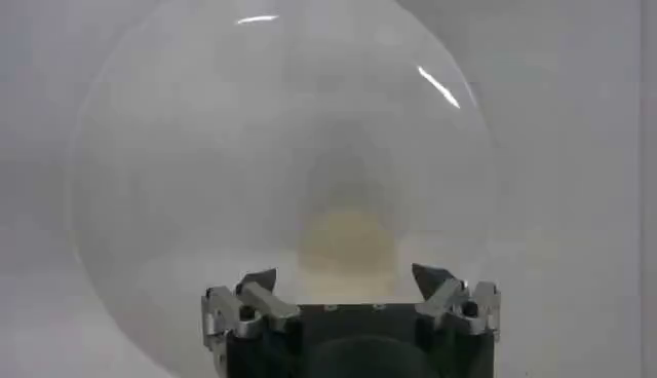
distance from camera to point (594, 272) (cm)?
33.8
Along the optical axis, what's the offset from point (348, 95) to point (537, 336) (cm)?
5.8
How far into the scene is point (524, 95), counting from the camera (cm)?
31.2
Please compute the straight-line distance between point (524, 95) and point (546, 168). Answer in cm.
7.4
Estimate the distance between the camera and point (546, 168). Answer in cm.
32.0
Depth reading at point (213, 261) (cm)?
24.7
Compute the norm of the vector from point (69, 188) to point (213, 261). Answer in cm.
10.9
Range to point (69, 188) (cm)?
22.8
